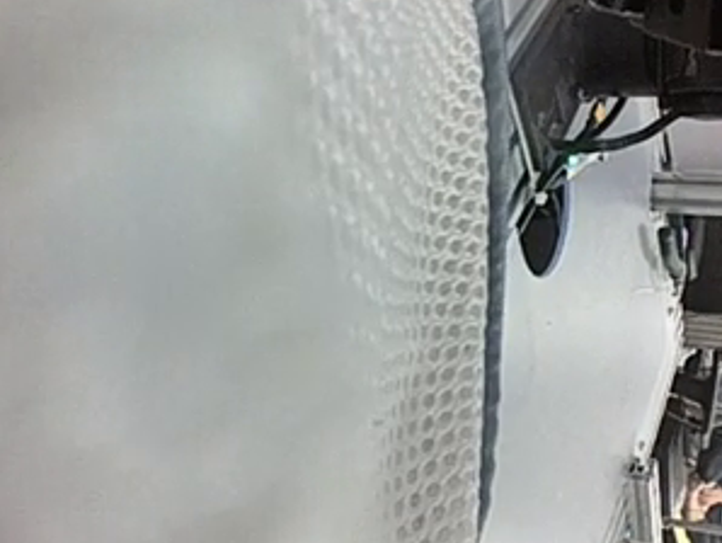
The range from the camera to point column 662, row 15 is two hundred seven millimetres.
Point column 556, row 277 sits five hundred seventy-two millimetres from the camera.
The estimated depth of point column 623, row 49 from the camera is five hundred five millimetres.
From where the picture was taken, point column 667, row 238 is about eight hundred five millimetres away.
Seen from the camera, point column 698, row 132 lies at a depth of seven hundred sixty-three millimetres.
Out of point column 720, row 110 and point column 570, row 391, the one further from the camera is point column 570, row 391.
